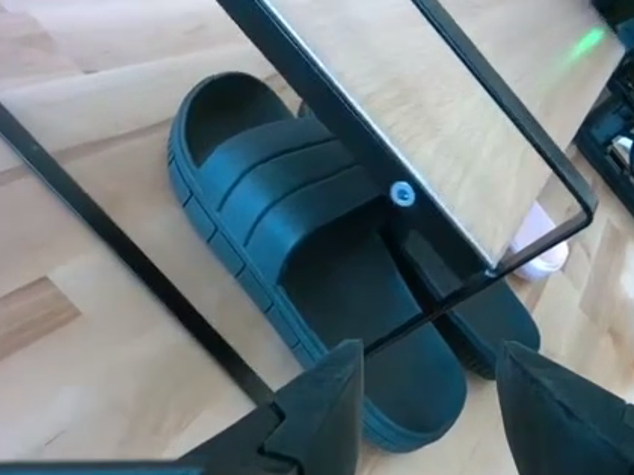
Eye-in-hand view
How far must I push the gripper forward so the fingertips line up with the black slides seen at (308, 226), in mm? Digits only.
143
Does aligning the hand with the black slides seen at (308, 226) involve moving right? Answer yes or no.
No.
